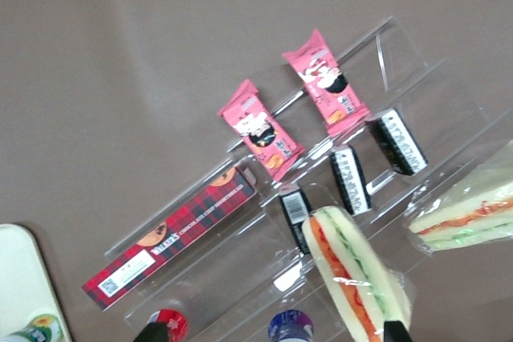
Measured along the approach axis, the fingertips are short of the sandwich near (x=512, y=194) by 16 centimetres.
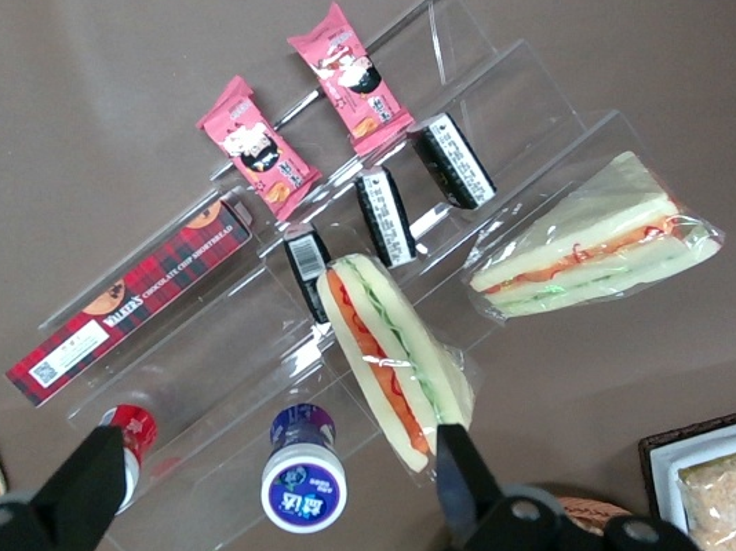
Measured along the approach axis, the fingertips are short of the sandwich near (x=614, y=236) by 17 centimetres.
